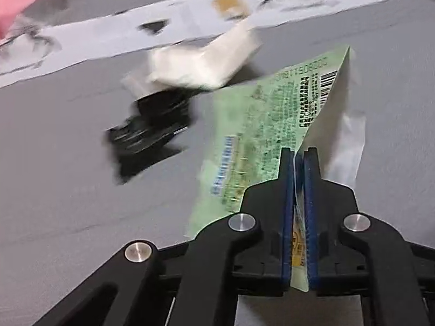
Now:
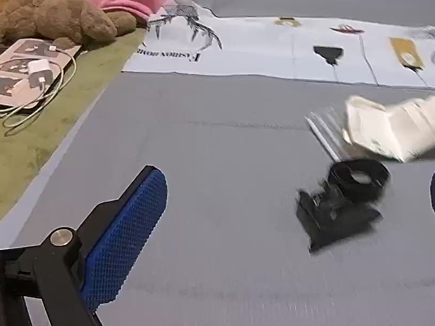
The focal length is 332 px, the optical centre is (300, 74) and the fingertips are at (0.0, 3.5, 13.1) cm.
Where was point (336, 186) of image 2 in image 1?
[140, 118]
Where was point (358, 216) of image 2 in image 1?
[158, 137]
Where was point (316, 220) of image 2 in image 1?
[117, 146]
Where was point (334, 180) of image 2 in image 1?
[139, 114]
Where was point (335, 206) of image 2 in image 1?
[138, 134]
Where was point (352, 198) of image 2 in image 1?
[158, 125]
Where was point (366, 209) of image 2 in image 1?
[168, 131]
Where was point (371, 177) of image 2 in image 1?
[172, 102]
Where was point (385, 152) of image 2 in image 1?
[197, 84]
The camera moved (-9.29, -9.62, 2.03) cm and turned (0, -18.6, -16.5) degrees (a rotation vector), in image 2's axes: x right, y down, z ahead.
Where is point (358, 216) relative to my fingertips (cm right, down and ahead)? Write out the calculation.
In image 1: (158, 137)
Lens distortion: too large to triangulate
Depth: about 27.2 cm
Right of the camera: about 5.1 cm
Down from the camera: about 12.6 cm
From the fingertips = (right, down, depth) - fingertips = (5.1, 12.6, 27.2) - (0.0, 3.5, 13.1) = (5.1, 9.1, 14.1) cm
Is that point where the fingertips would close? no
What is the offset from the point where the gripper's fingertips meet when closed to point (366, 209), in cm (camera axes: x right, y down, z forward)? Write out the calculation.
In image 1: (168, 131)
Lens distortion: too large to triangulate
Depth: about 28.1 cm
Right of the camera: about 6.0 cm
Down from the camera: about 12.4 cm
From the fingertips = (right, down, depth) - fingertips = (6.0, 12.4, 28.1) - (0.0, 3.5, 13.1) = (6.0, 8.9, 15.0) cm
Is that point where the fingertips would close? no
